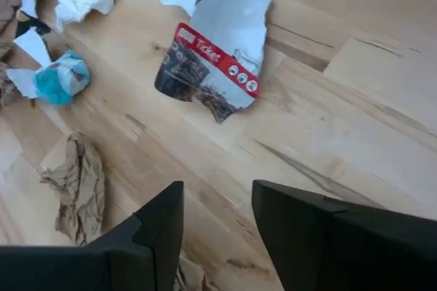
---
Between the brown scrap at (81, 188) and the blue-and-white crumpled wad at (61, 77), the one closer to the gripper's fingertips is the brown scrap.
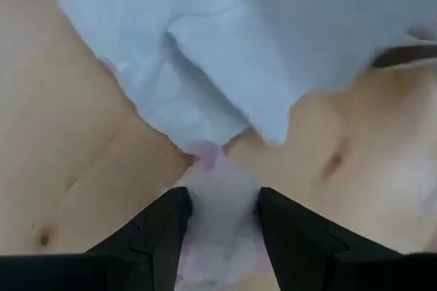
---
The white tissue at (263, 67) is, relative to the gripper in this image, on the right.
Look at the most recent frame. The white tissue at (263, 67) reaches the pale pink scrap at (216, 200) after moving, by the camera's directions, 2.1 centimetres to the left, 5.6 centimetres down and 0.8 centimetres back.
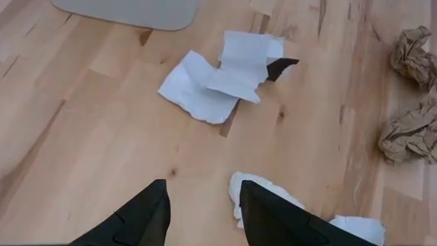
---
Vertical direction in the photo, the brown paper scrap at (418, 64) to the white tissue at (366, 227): down.
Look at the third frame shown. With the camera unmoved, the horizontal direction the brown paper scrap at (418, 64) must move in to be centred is left.
